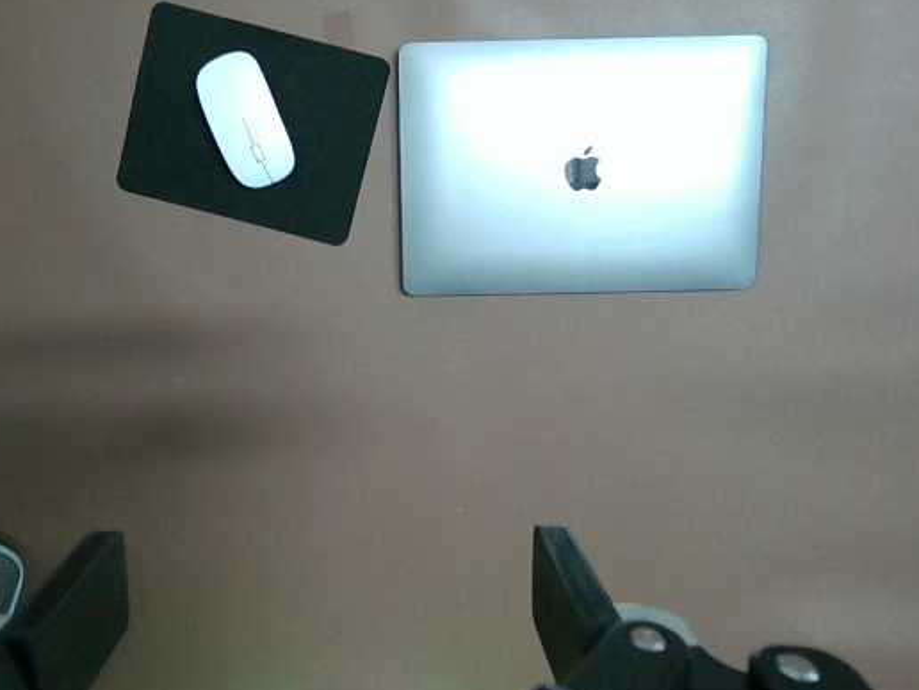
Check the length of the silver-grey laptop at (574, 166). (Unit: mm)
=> about 302 millimeters
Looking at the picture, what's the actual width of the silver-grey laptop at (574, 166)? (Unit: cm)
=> about 21.0 centimeters
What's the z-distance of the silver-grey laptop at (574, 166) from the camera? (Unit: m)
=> about 0.579 meters
